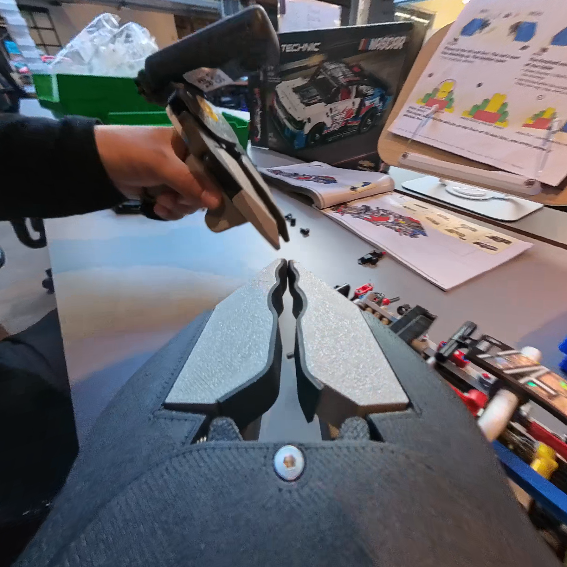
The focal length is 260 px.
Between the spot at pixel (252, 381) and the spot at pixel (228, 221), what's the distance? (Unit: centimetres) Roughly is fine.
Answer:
approximately 20 cm
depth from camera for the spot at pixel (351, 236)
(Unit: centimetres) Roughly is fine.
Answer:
approximately 38 cm
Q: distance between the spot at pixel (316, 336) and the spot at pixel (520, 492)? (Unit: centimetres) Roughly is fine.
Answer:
approximately 15 cm
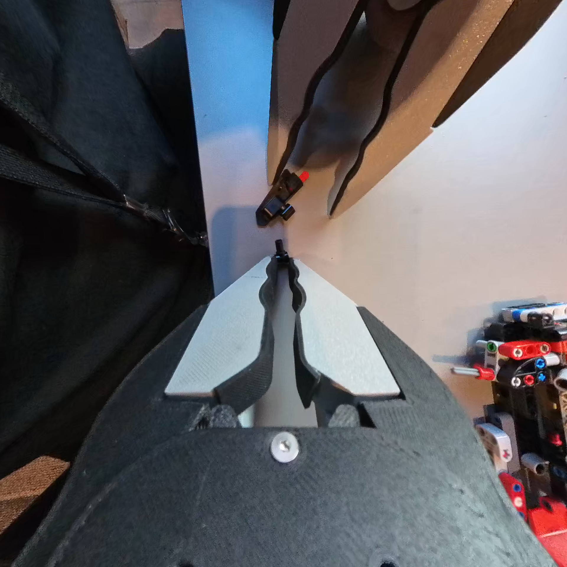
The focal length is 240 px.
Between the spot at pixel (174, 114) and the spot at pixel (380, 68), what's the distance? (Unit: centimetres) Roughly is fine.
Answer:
approximately 19 cm
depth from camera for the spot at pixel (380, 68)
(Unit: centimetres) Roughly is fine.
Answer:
approximately 16 cm
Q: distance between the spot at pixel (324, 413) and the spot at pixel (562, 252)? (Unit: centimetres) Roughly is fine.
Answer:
approximately 20 cm
